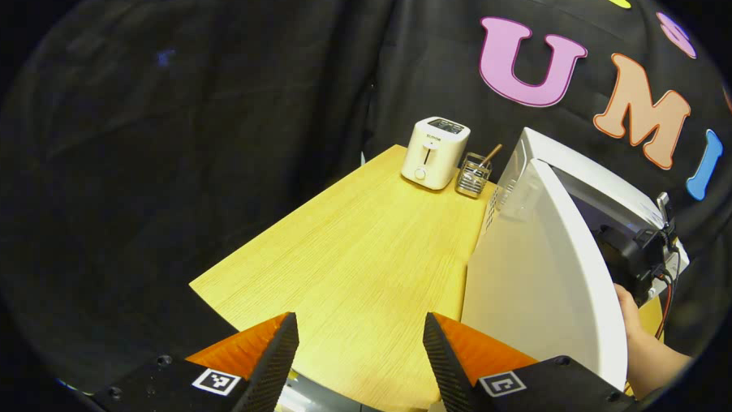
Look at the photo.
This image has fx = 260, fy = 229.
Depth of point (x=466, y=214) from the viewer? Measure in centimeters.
Around 58.8cm
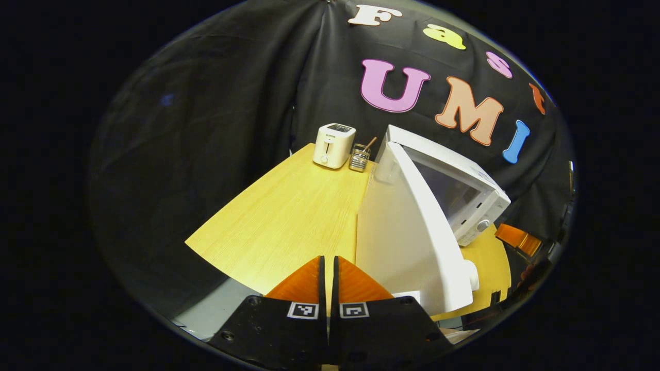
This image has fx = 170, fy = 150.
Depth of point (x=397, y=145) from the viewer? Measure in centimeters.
Around 31.5cm
